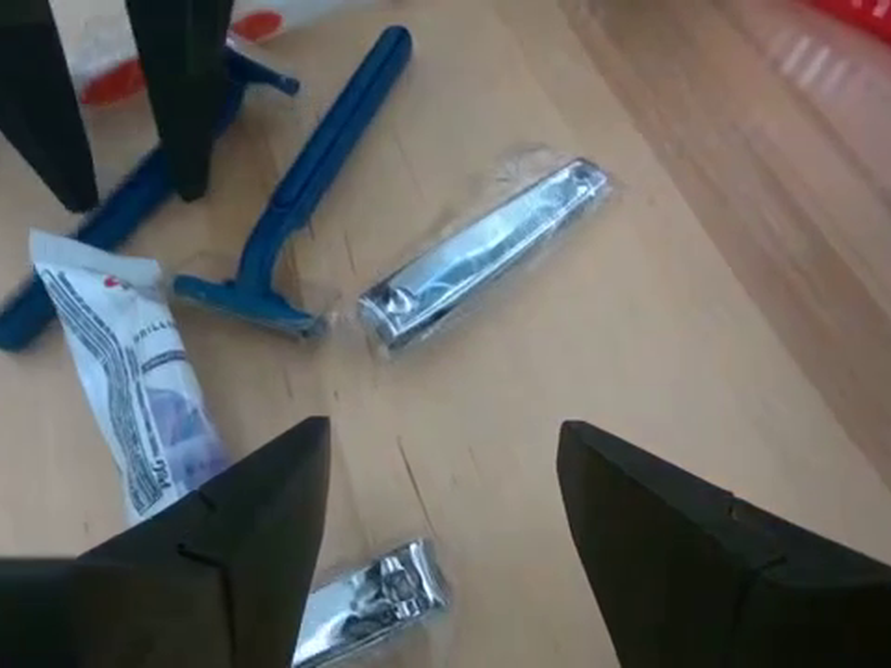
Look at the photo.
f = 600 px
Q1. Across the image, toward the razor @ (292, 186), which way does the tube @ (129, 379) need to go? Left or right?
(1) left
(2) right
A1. 2

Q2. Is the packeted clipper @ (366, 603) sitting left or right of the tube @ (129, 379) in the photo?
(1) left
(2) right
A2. 2

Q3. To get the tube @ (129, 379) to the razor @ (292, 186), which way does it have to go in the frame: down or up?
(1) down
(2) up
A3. 2

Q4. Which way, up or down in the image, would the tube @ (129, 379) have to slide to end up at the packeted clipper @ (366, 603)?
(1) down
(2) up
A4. 1

